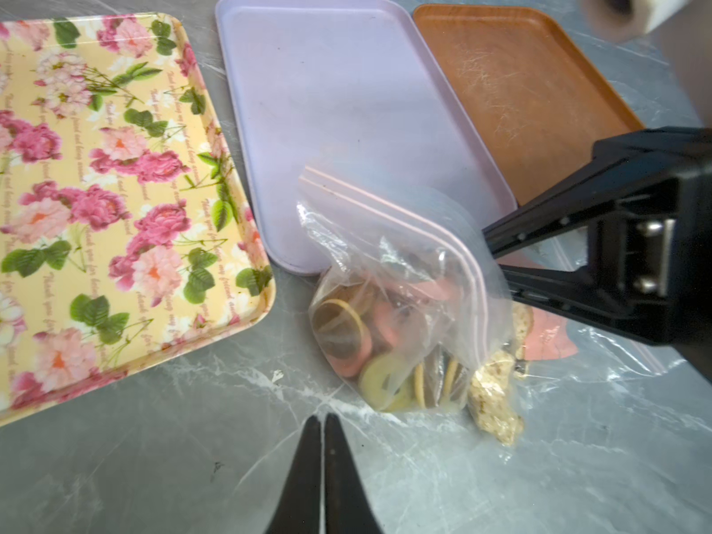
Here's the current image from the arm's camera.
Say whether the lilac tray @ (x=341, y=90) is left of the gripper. no
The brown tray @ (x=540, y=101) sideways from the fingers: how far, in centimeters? right: 25.0 cm
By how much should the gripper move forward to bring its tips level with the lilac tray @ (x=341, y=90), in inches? approx. 10.8 in
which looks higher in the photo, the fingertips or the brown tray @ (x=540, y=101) the brown tray @ (x=540, y=101)
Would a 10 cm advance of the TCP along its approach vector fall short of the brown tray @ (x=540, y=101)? yes
